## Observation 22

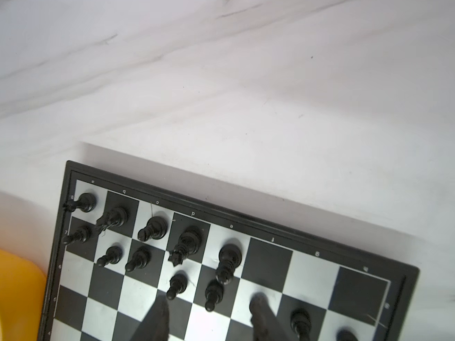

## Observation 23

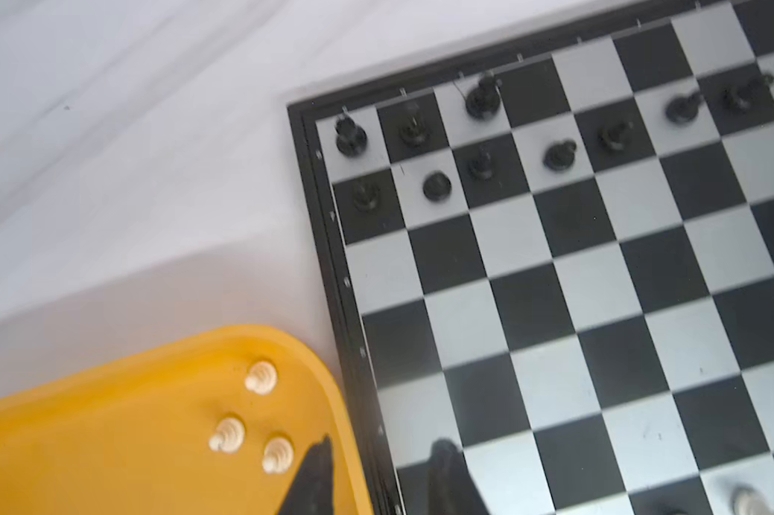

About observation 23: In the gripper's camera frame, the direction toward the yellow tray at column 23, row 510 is down.
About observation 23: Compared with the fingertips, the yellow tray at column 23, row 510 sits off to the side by 199 millimetres left.
